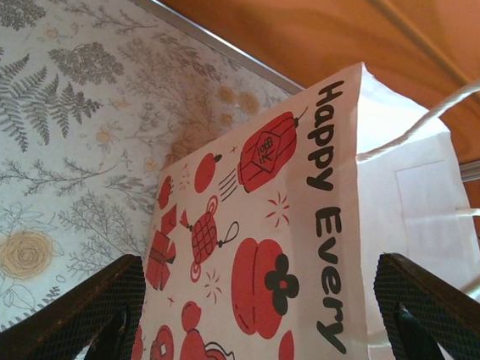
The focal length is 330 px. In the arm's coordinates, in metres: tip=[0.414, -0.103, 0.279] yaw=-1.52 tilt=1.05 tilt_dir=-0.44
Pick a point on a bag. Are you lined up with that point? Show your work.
Bag: pixel (271, 233)
Where the gripper would land if lowered straight down: (67, 287)
Gap right in the picture ~ 0.064 m
Gap up in the picture ~ 0.027 m
Picture right, in the arm's axes = (cos(yaw), sin(yaw)) = (cos(-1.52), sin(-1.52)) = (0.051, -0.999)
Picture up, in the arm's axes = (-sin(yaw), cos(yaw)) = (0.999, 0.051)
Move = gap right * picture right + gap up * picture up = 0.064 * (0.051, -0.999) + 0.027 * (0.999, 0.051) = (0.030, -0.063) m
Goal = tip + move = (0.414, -0.103) + (0.030, -0.063) = (0.444, -0.166) m
Length of the move = sqrt(0.030**2 + (-0.063)**2) = 0.070 m
Lined up (within 0.02 m)? 0.070 >= 0.02, so no
